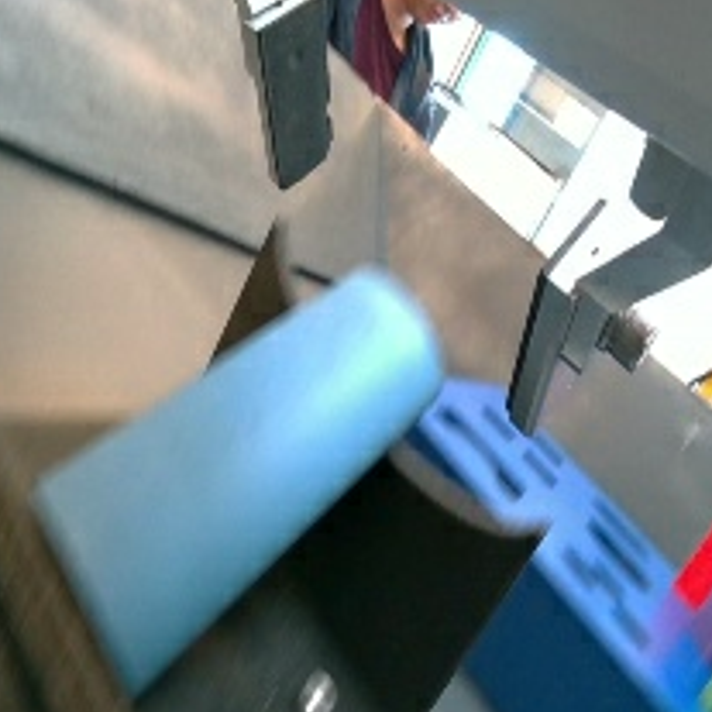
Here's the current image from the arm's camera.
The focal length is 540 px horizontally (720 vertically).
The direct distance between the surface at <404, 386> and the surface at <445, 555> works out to 3.9 centimeters.
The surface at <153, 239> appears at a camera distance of 33.0 centimeters.
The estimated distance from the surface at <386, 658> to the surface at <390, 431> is 5.5 centimeters.
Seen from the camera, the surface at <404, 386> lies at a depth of 14.9 centimeters.
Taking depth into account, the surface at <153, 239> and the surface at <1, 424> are 19.1 centimeters apart.
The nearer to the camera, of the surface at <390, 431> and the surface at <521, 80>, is the surface at <390, 431>.
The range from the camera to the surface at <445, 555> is 15.4 centimeters.
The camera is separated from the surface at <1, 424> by 15.3 centimeters.
